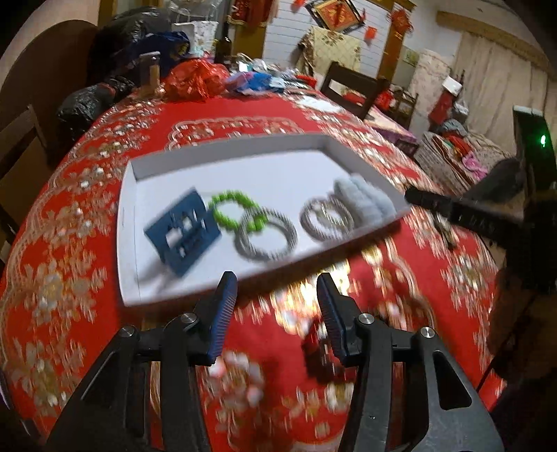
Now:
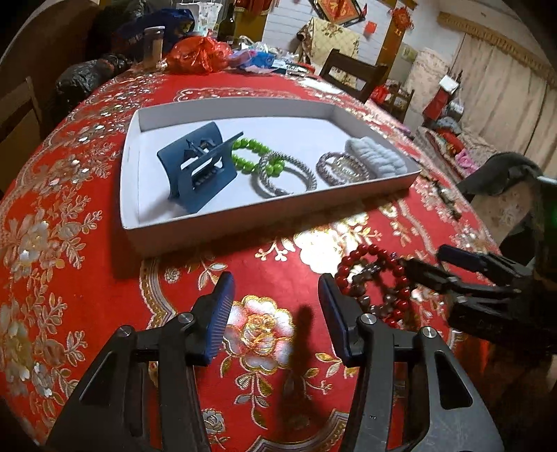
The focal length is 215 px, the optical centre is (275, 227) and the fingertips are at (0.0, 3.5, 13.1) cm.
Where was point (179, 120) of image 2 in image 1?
[172, 166]
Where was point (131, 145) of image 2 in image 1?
[125, 205]
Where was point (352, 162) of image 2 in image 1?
[338, 207]
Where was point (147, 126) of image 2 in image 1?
[141, 175]
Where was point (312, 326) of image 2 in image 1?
[280, 377]
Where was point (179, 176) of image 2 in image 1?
[164, 250]
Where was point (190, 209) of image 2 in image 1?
[178, 272]
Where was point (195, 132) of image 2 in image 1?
[178, 205]
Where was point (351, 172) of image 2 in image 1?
[336, 218]
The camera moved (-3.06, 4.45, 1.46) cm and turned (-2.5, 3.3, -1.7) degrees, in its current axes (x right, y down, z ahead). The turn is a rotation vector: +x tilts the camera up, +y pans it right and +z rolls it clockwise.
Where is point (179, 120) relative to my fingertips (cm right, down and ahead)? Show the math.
In image 1: (172, 166)
Lens distortion: too large to triangulate
Estimated depth: about 24.6 cm
Right of the camera: about -13.0 cm
Down from the camera: about -14.7 cm
From the fingertips = (right, down, depth) - fingertips = (-13.0, -14.7, 24.6) - (0.0, 3.5, 13.1) = (-13.0, -18.2, 11.5) cm
Between the fingers? no
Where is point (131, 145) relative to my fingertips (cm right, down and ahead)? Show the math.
In image 1: (125, 205)
Lens distortion: too large to triangulate
Estimated depth: about 16.9 cm
Right of the camera: about -14.5 cm
Down from the camera: about -8.2 cm
From the fingertips = (right, down, depth) - fingertips = (-14.5, -8.2, 16.9) - (0.0, 3.5, 13.1) = (-14.5, -11.7, 3.8) cm
Between the fingers? no
